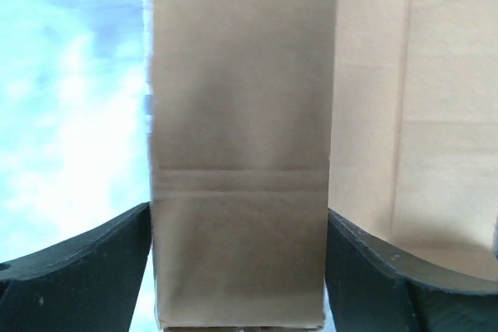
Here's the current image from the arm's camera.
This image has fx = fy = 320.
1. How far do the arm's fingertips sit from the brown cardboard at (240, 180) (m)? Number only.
0.035
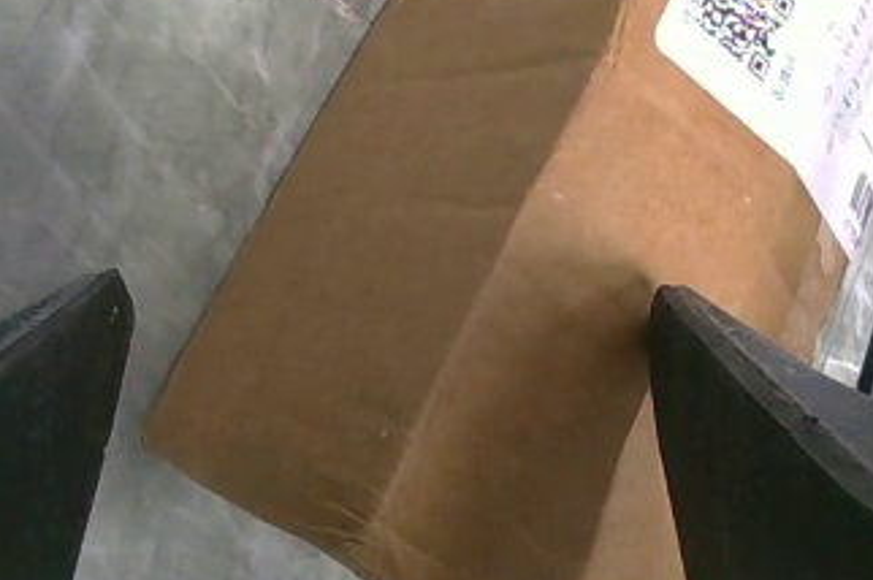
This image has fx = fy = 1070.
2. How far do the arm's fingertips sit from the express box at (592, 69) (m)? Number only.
0.044
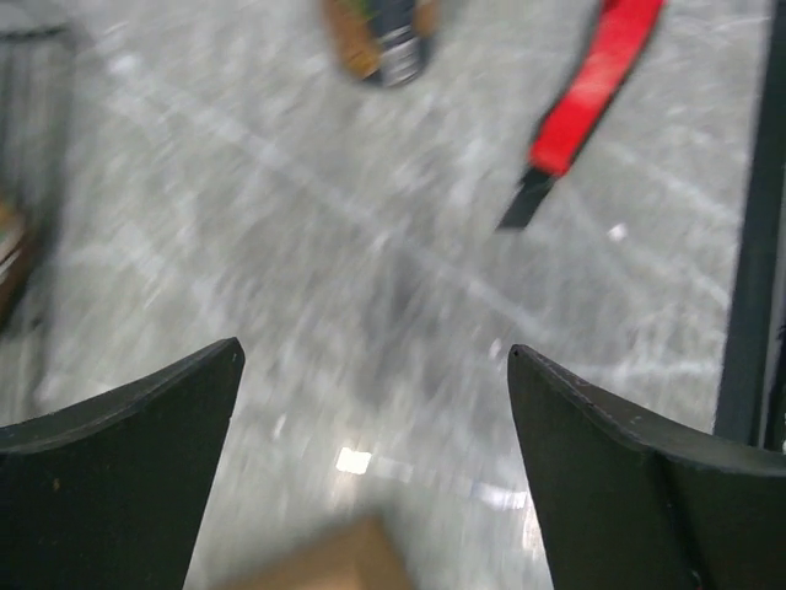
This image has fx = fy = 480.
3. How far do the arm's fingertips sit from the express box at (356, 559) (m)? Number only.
0.126
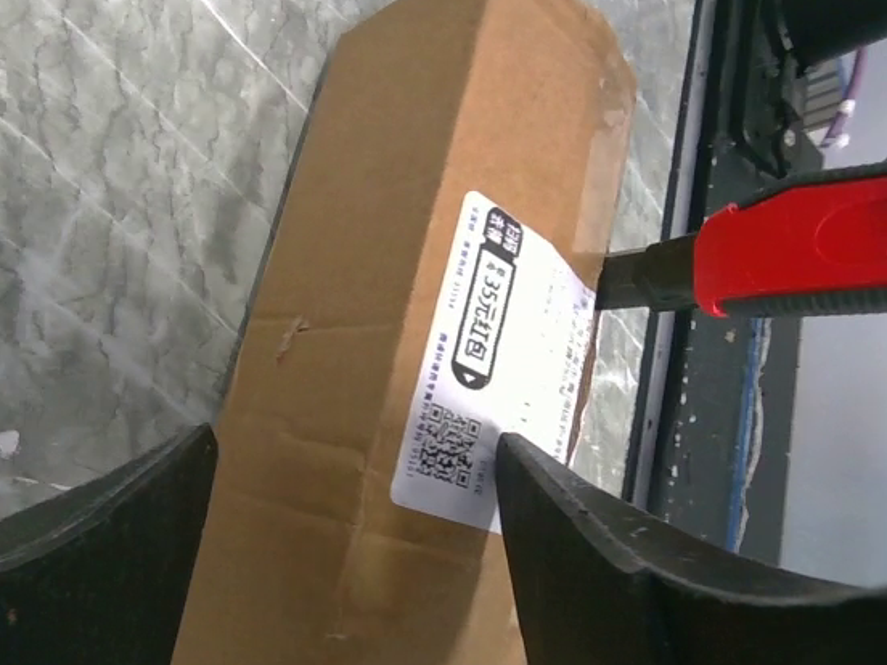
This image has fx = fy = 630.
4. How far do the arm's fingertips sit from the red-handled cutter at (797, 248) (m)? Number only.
0.112
